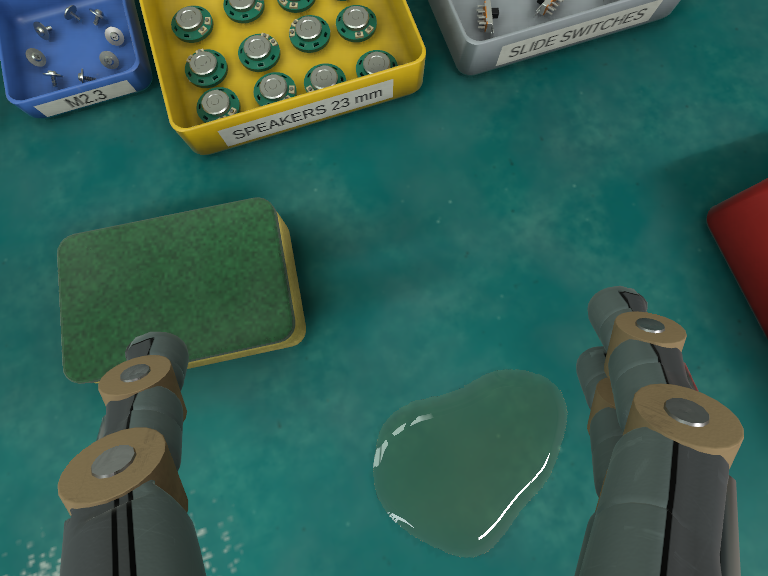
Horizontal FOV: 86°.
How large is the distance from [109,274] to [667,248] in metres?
0.261

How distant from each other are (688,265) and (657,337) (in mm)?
153

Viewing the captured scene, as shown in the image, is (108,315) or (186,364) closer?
(186,364)

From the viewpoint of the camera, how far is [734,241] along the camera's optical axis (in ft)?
0.637

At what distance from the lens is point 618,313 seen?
0.321 feet

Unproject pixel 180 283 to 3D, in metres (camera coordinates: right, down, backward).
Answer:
(-0.085, -0.002, -0.172)

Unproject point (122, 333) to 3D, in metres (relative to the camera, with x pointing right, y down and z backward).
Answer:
(-0.107, 0.019, -0.168)

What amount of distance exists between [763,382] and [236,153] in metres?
0.284

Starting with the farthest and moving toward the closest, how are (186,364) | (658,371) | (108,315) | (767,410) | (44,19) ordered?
(44,19) → (767,410) → (108,315) → (186,364) → (658,371)

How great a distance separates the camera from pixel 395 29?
23.1 cm

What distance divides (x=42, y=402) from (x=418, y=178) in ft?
0.698

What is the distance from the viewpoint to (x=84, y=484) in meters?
0.069

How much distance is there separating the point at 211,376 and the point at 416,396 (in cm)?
9.8

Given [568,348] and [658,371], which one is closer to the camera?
[658,371]

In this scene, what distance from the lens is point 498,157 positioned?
0.714ft

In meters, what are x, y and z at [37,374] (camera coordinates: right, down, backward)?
(-0.166, 0.041, -0.196)

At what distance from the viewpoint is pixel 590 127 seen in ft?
0.724

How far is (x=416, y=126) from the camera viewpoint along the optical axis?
0.727 ft

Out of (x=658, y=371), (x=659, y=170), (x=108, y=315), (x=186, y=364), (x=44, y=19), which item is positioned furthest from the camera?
(x=44, y=19)

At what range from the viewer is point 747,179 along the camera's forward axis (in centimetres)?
21.4

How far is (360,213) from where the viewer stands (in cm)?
21.2

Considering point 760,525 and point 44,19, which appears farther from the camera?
point 44,19

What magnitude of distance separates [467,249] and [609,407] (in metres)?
0.121
